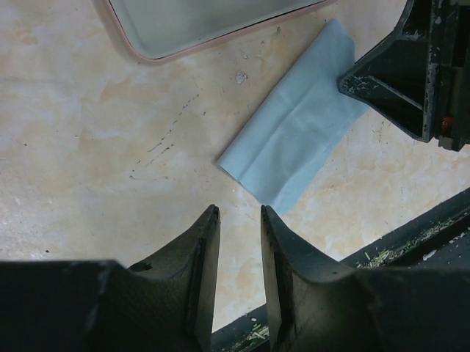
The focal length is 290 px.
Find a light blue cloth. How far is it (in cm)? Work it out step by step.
Position in the image: (304, 119)
Edge pixels: (249, 192), (354, 56)
Size in pixels = √((354 - 249)² + (192 - 56)²) = 172 px
True size ≈ 13.4 cm
Depth = focal length × true size / size in pixels = 290 × 13.4 / 172 = 22.6 cm
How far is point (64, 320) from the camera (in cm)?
3.0
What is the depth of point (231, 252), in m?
0.205
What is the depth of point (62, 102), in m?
0.161
